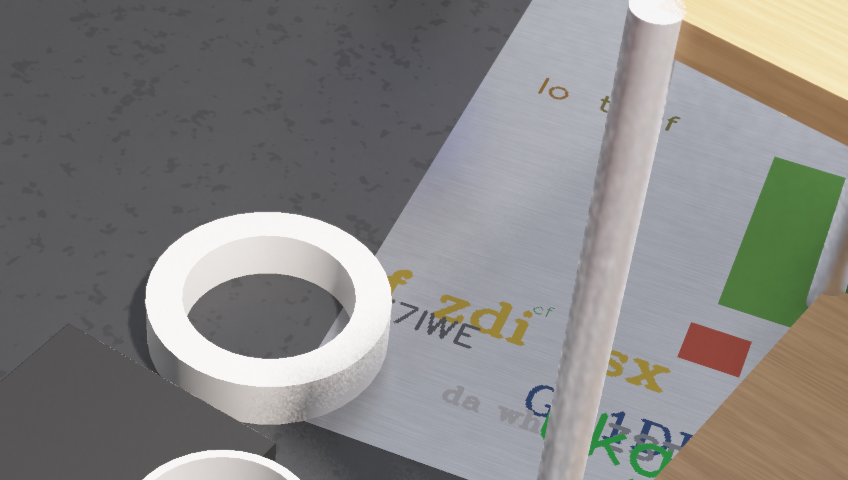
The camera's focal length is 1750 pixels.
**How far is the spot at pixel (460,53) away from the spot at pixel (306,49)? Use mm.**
83 millimeters.

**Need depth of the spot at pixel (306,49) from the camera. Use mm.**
938 millimeters.

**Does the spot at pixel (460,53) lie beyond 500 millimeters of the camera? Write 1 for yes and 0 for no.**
1

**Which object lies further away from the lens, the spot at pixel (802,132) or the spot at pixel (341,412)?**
The spot at pixel (802,132).

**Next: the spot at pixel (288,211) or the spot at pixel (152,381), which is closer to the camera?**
The spot at pixel (152,381).

